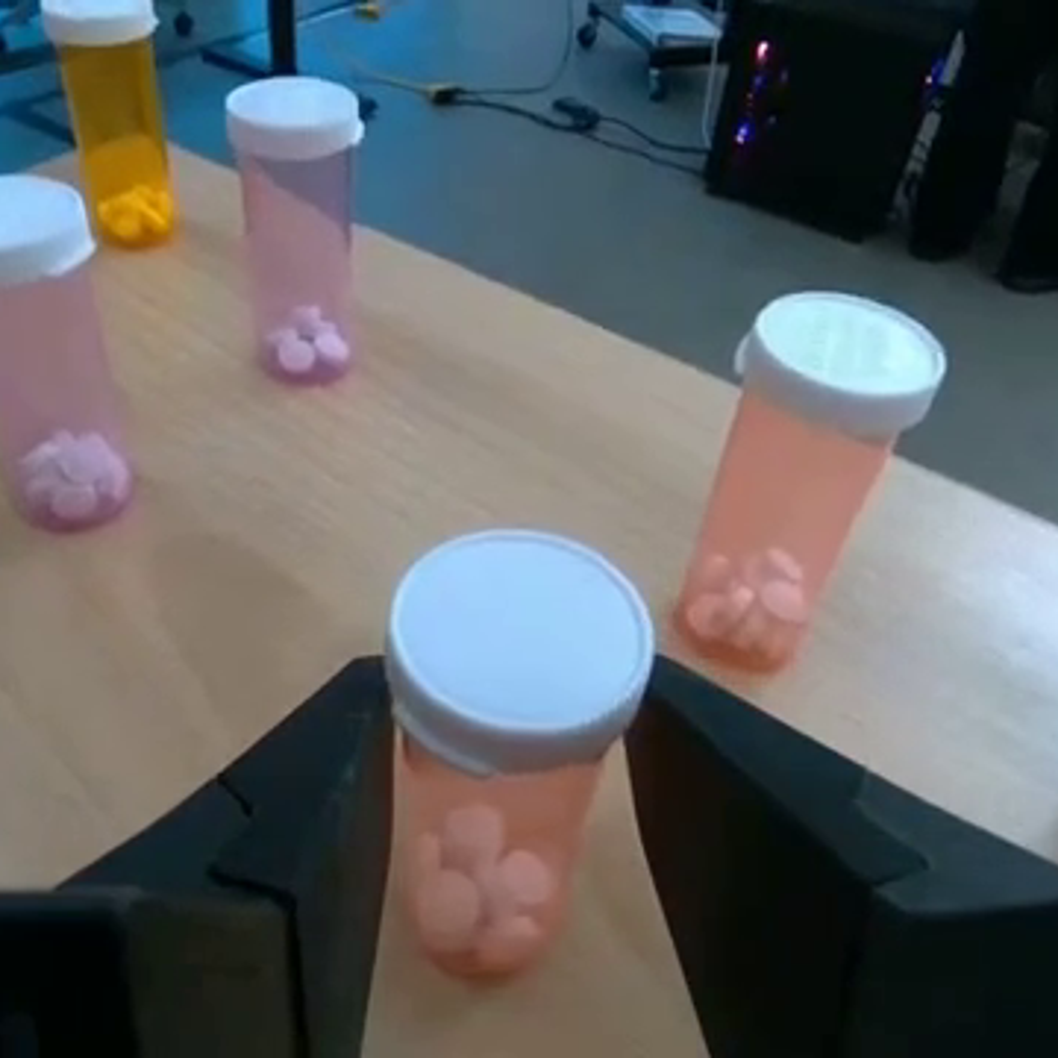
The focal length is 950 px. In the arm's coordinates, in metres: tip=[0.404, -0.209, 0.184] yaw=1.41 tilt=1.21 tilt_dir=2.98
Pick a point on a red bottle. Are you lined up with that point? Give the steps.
Red bottle: at (501, 747)
Where the gripper would land if it went straight down: (523, 688)
Gap right in the image ≈ -0.004 m
Gap up in the image ≈ -0.017 m
Image right, in the arm's axes = (cos(yaw), sin(yaw)) = (cos(1.41), sin(1.41)) = (0.160, 0.987)
Image up, in the arm's axes = (-sin(yaw), cos(yaw)) = (-0.987, 0.160)
Move = gap right · image right + gap up · image up = -0.004 · (0.160, 0.987) + (-0.017) · (-0.987, 0.160) = (0.016, -0.007) m
Target = tip + move = (0.404, -0.209) + (0.016, -0.007) = (0.420, -0.216) m
Distance to move = √(0.016² + (-0.007)²) = 0.017 m
Lined up (within 0.02 m)? 0.017 < 0.02, so yes
